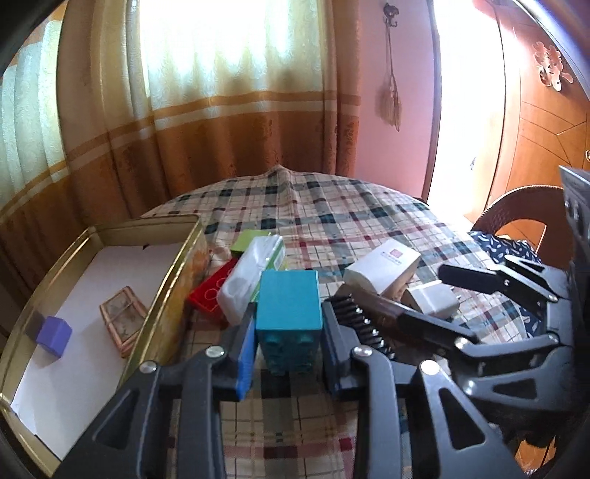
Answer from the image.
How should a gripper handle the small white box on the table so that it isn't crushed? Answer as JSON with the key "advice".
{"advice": "Grip it lightly on two opposite sides and lift it slowly."}
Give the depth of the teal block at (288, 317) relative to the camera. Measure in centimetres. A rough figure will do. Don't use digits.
ten centimetres
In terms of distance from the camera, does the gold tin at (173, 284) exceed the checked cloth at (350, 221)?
no
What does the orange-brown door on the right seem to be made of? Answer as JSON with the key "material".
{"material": "wood"}
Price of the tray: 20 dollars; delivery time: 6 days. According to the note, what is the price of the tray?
The tray's price is 20 dollars.
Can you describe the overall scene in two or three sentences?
A black robotic gripper is working over a table covered with a plaid cloth, where several small blocks and boxes are gathered. A gold-rimmed tray sits on the left. Behind the table are a curtained window, a pink wall and a wooden door.
